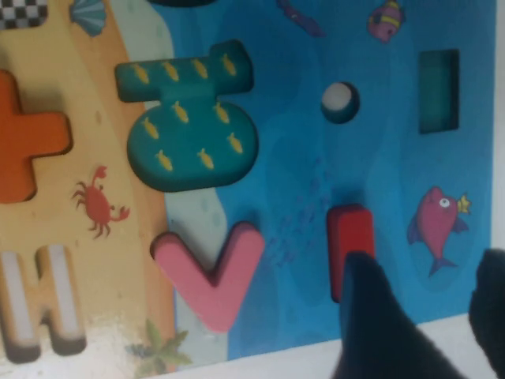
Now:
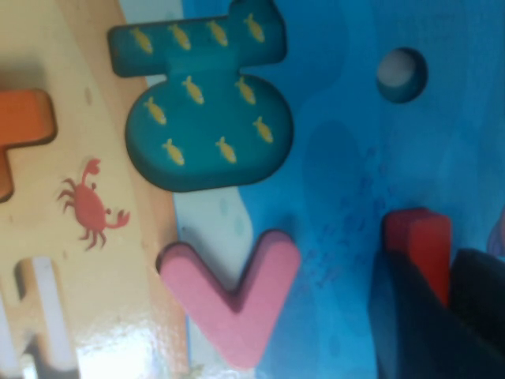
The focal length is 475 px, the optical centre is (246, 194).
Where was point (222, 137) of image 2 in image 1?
[203, 149]
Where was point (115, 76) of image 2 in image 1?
[120, 102]
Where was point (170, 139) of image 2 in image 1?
[161, 150]
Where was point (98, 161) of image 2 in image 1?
[105, 168]
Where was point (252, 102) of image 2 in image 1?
[227, 121]
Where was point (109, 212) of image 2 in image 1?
[113, 208]
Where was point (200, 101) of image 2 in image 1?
[186, 120]
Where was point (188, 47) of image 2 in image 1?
[176, 79]
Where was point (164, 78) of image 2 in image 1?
[158, 103]
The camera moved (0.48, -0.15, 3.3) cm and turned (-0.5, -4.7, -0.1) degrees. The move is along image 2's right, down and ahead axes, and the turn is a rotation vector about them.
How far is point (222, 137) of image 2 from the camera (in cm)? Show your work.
In image 1: (203, 149)
Lens distortion: small
With the camera's turn undone = (203, 149) rotated by (0.5, 4.7, 0.1) degrees = (242, 145)
Disparity in x = 242 − 222 = 20 px
Pixels from centre = 242 − 246 = -4 px
Depth = (focal length × move right − pixels from centre × move ahead) ÷ disparity = (475 × 0.48 − (-4) × 3.3) ÷ 20 = (228 − (-13.2)) ÷ 20 = 241.2 ÷ 20 = 12.1 cm
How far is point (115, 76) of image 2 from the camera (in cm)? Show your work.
In image 1: (120, 102)
Lens distortion: small
With the camera's turn undone = (120, 102) rotated by (0.5, 4.7, 0.1) degrees = (161, 99)
Disparity in x = 161 − 115 = 46 px
Pixels from centre = 161 − 246 = -85 px
Depth = (focal length × move right − pixels from centre × move ahead) ÷ disparity = (475 × 0.48 − (-85) × 3.3) ÷ 46 = (228 − (-280.5)) ÷ 46 = 508.5 ÷ 46 = 11.1 cm
